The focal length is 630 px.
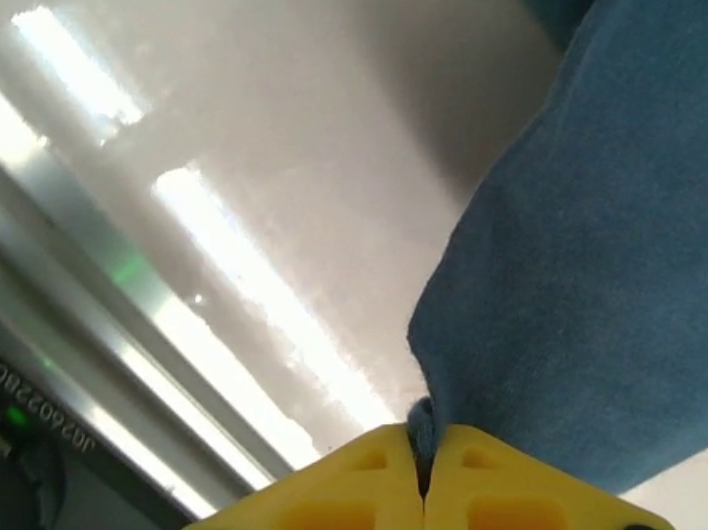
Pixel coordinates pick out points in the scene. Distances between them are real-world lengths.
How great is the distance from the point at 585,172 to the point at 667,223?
0.078 ft

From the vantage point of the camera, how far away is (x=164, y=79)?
0.148 meters

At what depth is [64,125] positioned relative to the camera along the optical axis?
152 mm

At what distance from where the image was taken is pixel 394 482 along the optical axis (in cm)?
7.4

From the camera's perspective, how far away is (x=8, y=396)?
0.587ft

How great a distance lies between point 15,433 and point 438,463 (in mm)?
142

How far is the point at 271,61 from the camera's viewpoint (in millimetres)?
147

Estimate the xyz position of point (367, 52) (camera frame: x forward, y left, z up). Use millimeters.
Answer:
(148, -3, 51)

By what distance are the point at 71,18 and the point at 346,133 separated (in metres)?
0.066

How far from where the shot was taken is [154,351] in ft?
0.613

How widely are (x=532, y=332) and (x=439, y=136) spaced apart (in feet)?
0.205

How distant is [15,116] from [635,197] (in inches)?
5.52

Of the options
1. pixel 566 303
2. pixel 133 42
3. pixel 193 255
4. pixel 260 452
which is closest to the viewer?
pixel 566 303

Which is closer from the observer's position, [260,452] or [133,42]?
[133,42]

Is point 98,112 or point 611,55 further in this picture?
point 98,112

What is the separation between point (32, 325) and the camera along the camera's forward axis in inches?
7.02

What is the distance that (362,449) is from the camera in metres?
0.084

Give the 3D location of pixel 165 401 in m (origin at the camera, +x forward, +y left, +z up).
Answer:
(0.196, 0.055, -0.040)

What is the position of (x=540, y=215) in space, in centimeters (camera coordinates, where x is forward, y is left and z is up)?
(12.1, -3.7, 1.0)

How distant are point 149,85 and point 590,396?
4.68 inches

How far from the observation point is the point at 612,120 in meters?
0.124

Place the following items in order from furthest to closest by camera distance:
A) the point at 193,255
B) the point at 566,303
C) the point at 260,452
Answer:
1. the point at 260,452
2. the point at 193,255
3. the point at 566,303

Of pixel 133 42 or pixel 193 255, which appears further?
pixel 193 255
